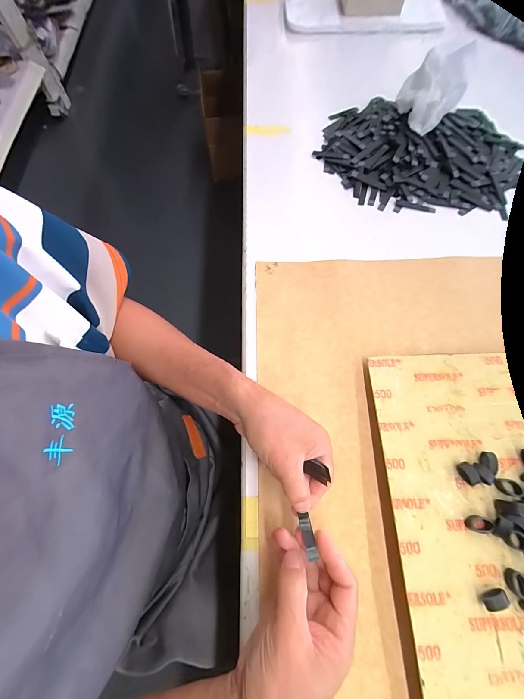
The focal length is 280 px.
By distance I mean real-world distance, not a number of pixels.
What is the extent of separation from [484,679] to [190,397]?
346mm

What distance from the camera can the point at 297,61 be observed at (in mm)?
602

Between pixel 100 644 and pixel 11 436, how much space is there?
0.17 m

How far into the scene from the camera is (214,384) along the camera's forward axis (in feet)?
0.91

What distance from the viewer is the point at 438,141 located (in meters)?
0.43

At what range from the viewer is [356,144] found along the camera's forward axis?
44.4cm

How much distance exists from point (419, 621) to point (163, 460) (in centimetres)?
26.9

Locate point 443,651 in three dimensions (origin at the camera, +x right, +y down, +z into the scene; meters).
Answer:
(0.151, 0.251, 0.237)

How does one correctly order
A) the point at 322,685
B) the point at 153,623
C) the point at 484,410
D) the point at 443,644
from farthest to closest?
the point at 153,623
the point at 484,410
the point at 443,644
the point at 322,685

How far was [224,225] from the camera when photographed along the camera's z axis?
1.89 meters

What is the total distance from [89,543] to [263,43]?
2.687 ft

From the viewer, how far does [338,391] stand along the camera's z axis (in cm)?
33.4

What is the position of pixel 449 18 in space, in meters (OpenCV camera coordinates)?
(0.393, -0.693, 0.597)

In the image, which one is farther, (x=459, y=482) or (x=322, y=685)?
(x=459, y=482)

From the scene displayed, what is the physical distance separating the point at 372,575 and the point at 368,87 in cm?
92.4

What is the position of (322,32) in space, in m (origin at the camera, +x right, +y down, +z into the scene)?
(0.116, -0.607, 0.545)

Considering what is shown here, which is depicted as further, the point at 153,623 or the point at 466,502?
the point at 153,623

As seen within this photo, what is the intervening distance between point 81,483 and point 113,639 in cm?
12.8

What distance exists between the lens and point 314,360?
0.35 meters

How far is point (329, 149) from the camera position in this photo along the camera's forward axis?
1.492 ft

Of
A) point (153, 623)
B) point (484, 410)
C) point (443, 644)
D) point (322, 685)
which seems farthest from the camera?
point (153, 623)

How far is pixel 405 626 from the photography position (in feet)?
0.81

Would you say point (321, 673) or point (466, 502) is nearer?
point (321, 673)
